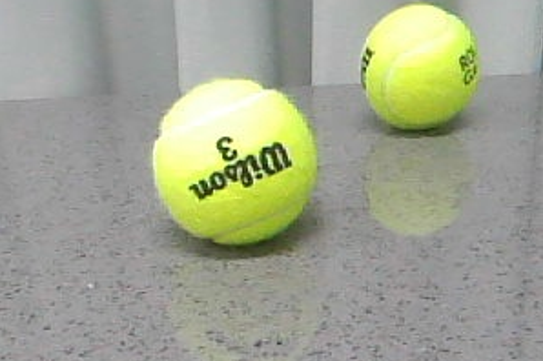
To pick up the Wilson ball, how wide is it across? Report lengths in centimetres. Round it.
7

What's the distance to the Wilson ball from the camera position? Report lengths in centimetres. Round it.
34

